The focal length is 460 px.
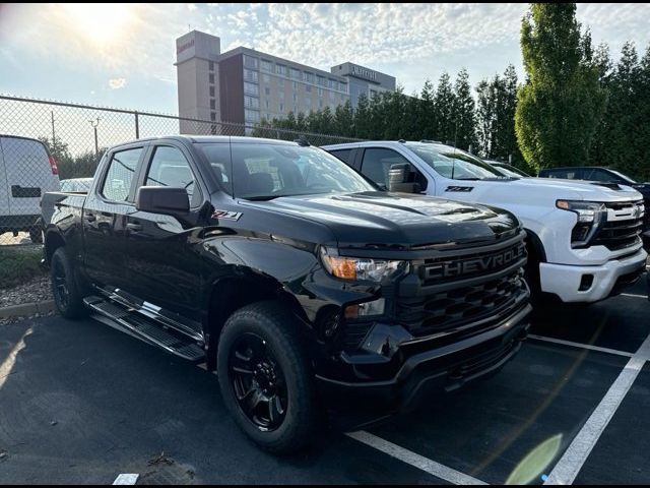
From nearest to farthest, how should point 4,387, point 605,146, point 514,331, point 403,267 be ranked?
point 403,267, point 514,331, point 4,387, point 605,146

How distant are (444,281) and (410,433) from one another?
3.66ft

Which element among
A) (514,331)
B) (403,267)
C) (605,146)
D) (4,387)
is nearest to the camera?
(403,267)

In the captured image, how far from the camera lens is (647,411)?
3.09m

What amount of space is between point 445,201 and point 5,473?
10.1 feet

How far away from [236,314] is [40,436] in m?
1.52

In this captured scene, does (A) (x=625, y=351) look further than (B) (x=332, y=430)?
Yes

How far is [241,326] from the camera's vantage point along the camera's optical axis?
2631 millimetres

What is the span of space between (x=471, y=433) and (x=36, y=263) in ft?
21.0

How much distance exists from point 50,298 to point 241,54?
260 feet

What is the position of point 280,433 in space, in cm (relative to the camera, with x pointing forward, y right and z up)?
(250, -24, -103)

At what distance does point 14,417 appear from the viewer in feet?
10.4

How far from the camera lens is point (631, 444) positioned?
2705 millimetres

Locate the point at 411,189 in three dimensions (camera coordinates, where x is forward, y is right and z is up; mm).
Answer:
(4176, 785, 492)

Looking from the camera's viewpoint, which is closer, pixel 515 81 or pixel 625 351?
pixel 625 351

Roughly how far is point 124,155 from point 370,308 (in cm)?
317

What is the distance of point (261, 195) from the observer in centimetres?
312

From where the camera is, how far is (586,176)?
1117 centimetres

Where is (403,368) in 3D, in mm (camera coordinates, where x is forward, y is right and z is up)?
(2193, 374, -591)

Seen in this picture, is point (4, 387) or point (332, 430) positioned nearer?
point (332, 430)

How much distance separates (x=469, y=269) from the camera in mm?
2527

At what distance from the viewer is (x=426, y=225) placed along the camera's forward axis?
2.46 m

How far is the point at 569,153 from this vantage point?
51.5 feet
